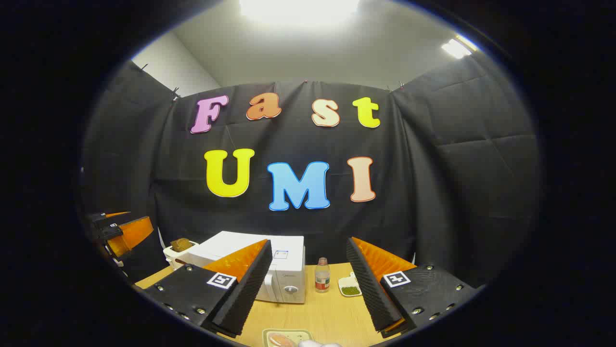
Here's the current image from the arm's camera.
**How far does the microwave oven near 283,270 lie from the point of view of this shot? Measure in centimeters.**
Somewhere near 35.9 cm.

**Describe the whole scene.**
A gripper with two black and orange fingers reaches over a light wood-coloured tabletop. On the table are a white box-shaped appliance, a small bottle and a few other items. Behind them hangs a black curtain with large colourful letters, under a bright ceiling light.

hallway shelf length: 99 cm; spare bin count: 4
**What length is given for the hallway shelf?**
The hallway shelf's length is given as 99 cm.

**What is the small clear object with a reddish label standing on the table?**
It looks like a small bottle.

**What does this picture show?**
A wide-angle view from a gripper shows a wood-coloured tabletop with a white box-shaped appliance and a small bottle, in front of a black curtain with colourful letters on it.

